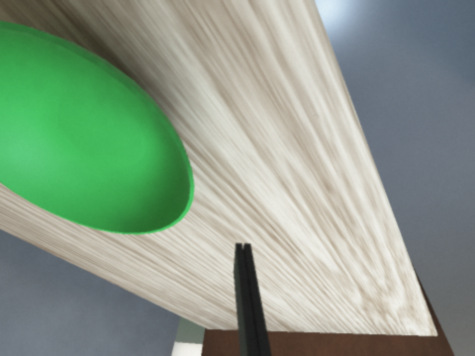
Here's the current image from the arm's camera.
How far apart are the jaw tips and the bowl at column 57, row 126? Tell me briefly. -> approx 0.183 m
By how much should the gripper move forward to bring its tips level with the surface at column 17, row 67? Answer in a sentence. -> That'd be 0.080 m.
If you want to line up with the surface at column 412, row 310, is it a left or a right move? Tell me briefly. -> Right.
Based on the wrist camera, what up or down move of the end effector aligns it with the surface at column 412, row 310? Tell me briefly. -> About 0.252 m down.
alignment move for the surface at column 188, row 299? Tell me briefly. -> 0.068 m to the left and 0.386 m down, roughly.
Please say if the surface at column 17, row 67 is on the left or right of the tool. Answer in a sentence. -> That's left.
